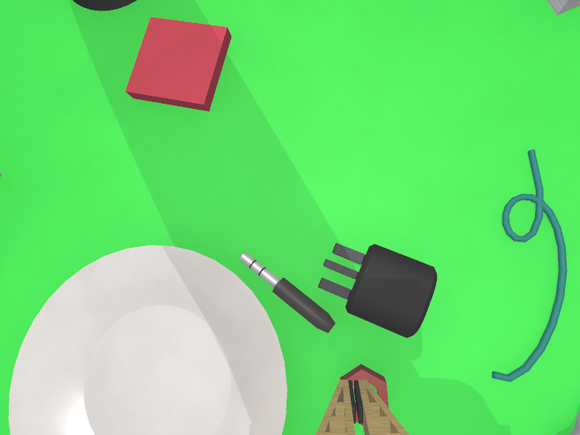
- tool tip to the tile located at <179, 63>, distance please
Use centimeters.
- Roughly 23.5 centimetres
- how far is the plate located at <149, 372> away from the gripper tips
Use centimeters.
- Roughly 12.9 centimetres
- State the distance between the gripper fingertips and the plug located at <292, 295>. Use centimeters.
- Roughly 6.1 centimetres
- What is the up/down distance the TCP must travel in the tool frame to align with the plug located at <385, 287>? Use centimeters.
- 4.5 centimetres up
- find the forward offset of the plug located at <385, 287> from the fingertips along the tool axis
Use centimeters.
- Roughly 0.8 centimetres
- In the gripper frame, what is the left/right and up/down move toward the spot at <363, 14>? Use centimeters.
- 1.3 centimetres to the right and 22.5 centimetres up
